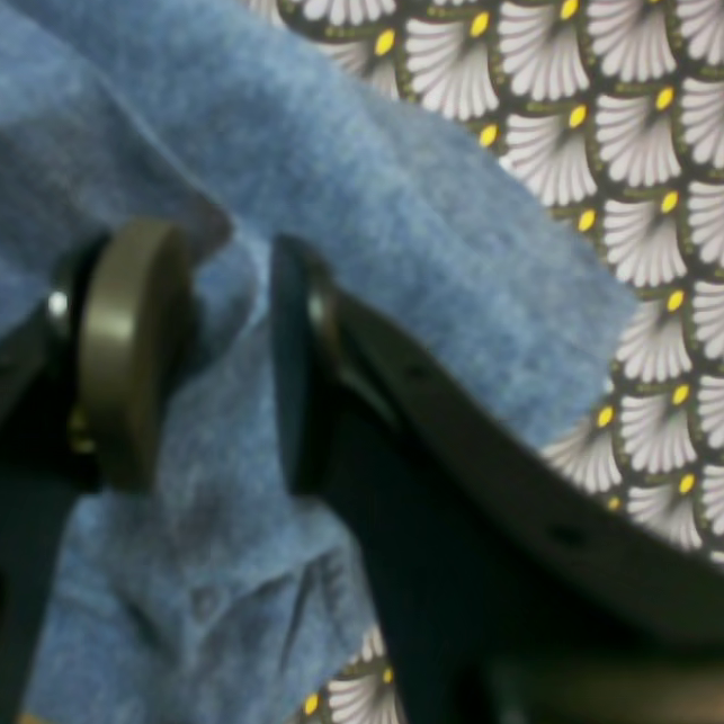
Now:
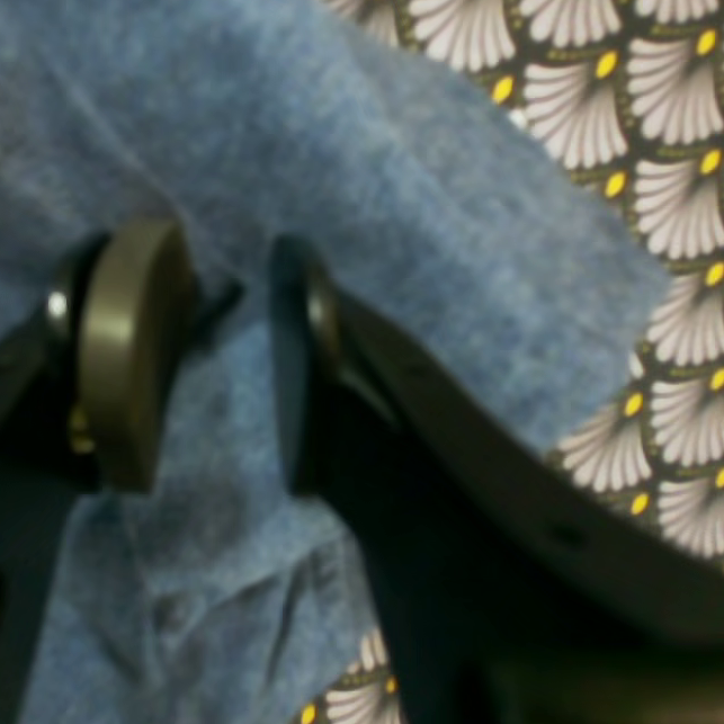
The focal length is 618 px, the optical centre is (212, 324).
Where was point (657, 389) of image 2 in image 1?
[625, 403]
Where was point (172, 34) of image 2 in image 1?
[213, 89]
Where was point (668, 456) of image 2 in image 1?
[636, 464]
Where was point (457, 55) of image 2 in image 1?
[449, 106]
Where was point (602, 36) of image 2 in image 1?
[573, 92]
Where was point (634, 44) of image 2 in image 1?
[601, 99]
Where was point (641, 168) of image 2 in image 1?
[609, 206]
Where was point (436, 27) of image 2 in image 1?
[430, 82]
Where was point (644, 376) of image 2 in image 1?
[614, 391]
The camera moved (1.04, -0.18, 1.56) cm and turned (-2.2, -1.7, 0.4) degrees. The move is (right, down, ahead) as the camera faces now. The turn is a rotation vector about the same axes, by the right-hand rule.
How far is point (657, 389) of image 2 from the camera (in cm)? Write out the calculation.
Match in image 1: (625, 403)
Lens distortion: small
With the camera's turn undone = (625, 403) rotated by (2.2, 1.7, -0.4) degrees = (651, 377)
Parallax in y = 377 - 389 = -12 px
Pixels from centre = 377 - 324 = 53 px
Depth = (focal length * move down - pixels from centre * move ahead) / parallax = (618 * (-0.18) - 53 * 1.56) / (-12) = (-111.24 - 82.68) / (-12) = -193.92 / (-12) = 16.2 cm
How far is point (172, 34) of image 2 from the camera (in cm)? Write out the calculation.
Match in image 1: (213, 89)
Lens distortion: small
With the camera's turn undone = (213, 89) rotated by (2.2, 1.7, -0.4) degrees = (230, 61)
Parallax in x = 230 - 172 = 58 px
Pixels from centre = 230 - 212 = 18 px
Depth = (focal length * move right - pixels from centre * move ahead) / parallax = (618 * 1.04 - 18 * 1.56) / 58 = (642.72 - 28.08) / 58 = 614.64 / 58 = 10.6 cm
